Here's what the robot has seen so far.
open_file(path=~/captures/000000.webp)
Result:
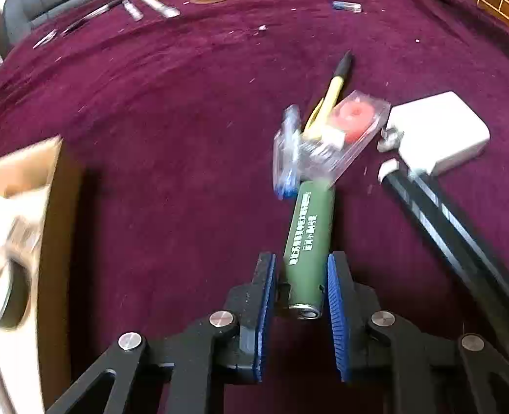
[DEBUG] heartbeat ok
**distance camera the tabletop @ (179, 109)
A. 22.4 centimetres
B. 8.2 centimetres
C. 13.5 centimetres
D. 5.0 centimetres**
A

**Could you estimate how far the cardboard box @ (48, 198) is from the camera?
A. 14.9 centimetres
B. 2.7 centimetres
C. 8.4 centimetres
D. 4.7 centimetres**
A

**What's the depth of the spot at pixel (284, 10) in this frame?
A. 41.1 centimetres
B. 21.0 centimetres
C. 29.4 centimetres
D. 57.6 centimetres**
C

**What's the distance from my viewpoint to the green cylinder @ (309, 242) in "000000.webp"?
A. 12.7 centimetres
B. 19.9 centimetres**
A

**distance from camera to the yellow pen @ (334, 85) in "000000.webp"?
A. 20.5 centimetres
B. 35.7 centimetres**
A

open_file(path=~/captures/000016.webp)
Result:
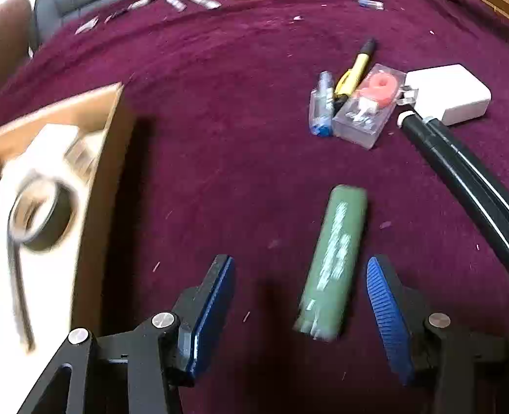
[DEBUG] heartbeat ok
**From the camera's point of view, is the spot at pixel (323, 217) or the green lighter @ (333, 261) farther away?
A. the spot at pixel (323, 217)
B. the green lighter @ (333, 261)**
A

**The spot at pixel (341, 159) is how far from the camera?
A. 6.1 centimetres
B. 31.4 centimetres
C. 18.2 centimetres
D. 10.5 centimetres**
C

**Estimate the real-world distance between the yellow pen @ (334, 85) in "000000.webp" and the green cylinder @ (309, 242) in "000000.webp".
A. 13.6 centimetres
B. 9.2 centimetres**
A

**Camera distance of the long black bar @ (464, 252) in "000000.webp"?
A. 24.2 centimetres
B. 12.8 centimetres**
B

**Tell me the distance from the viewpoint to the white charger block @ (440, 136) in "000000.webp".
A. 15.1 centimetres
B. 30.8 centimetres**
A

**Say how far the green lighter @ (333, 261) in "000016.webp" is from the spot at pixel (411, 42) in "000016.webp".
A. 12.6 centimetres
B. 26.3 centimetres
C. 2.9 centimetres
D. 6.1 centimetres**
B

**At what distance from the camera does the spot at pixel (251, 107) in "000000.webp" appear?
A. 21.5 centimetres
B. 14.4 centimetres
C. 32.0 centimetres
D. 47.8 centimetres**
A

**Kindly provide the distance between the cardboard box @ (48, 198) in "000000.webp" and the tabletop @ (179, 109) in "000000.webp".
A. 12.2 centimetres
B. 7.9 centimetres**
A

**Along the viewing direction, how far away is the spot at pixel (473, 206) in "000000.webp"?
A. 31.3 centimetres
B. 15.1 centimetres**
B

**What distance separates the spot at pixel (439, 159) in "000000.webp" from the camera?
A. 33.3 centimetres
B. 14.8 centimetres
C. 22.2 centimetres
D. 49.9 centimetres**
B

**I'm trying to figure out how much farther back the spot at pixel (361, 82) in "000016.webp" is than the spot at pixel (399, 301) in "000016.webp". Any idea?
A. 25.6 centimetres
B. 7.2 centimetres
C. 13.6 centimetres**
C

